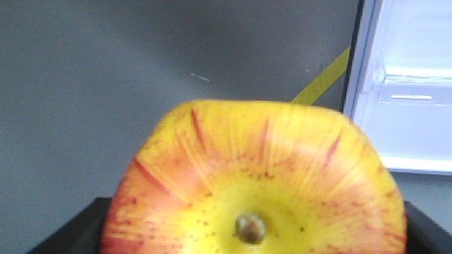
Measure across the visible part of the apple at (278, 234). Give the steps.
Actual size: about 6.0 cm
Edge pixels: (102, 234), (405, 234)
Size in the image = 405 - 102 = 303 px
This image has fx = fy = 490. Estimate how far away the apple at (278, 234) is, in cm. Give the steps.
Distance = focal length * actual size / size in the image = 490 * 6.0 / 303 = 9.7 cm
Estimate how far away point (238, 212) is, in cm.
10.0
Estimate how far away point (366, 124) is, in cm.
110.9
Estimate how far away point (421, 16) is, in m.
0.863
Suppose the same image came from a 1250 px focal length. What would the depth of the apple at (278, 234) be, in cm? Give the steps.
Distance = focal length * actual size / size in the image = 1250 * 6.0 / 303 = 24.8 cm
